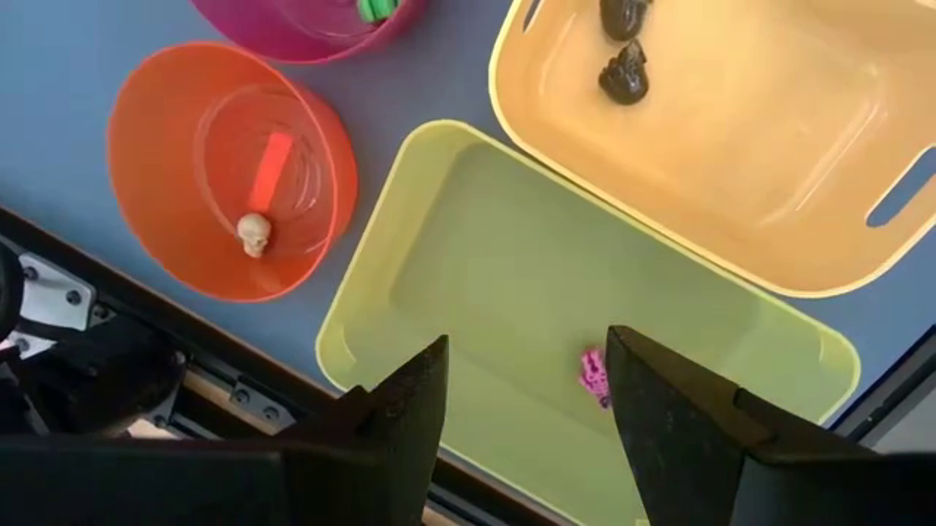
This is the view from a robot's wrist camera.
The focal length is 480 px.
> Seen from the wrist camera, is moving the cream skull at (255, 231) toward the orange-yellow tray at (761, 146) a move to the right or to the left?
right
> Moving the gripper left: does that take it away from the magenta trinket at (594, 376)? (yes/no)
yes
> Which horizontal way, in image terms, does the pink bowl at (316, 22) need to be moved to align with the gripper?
right
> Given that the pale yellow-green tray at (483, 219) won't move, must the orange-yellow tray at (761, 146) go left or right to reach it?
left
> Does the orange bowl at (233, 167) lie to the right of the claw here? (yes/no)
no
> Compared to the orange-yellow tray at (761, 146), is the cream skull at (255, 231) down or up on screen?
down
